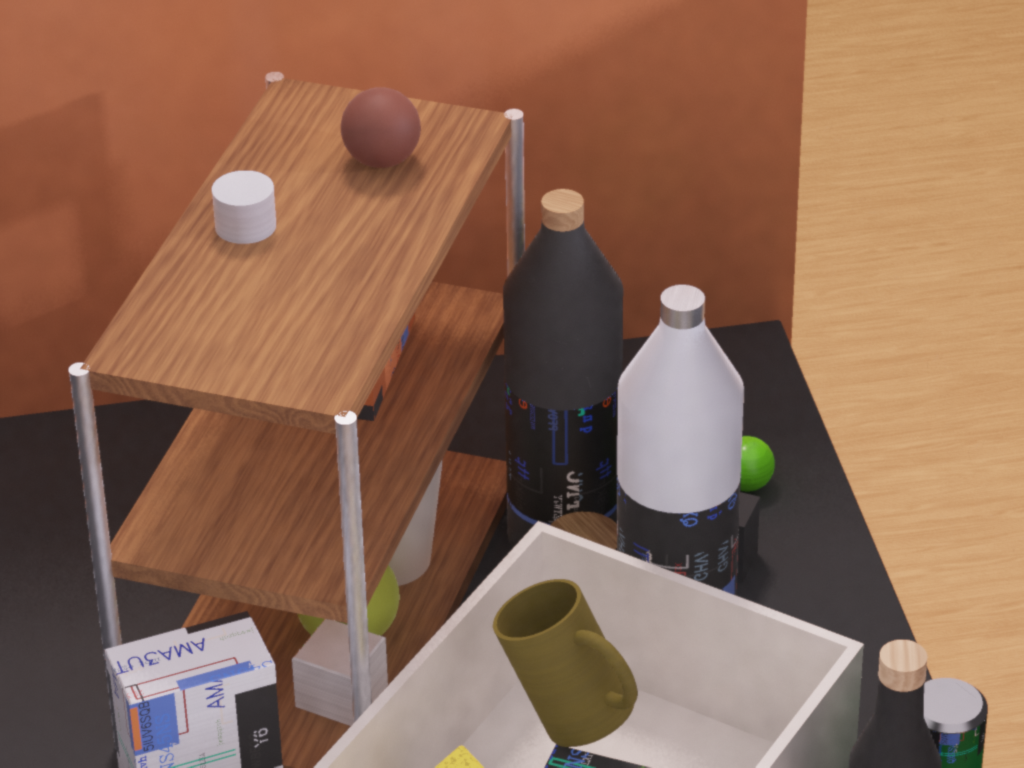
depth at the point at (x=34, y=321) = 8.6 feet
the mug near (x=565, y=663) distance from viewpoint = 7.3 feet
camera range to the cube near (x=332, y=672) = 7.7 feet
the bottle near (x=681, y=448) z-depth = 7.6 feet
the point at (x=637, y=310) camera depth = 9.0 feet
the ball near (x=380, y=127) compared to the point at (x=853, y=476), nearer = The ball near (x=380, y=127)
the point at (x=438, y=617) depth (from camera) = 8.1 feet
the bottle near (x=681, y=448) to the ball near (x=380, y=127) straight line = 1.0 feet
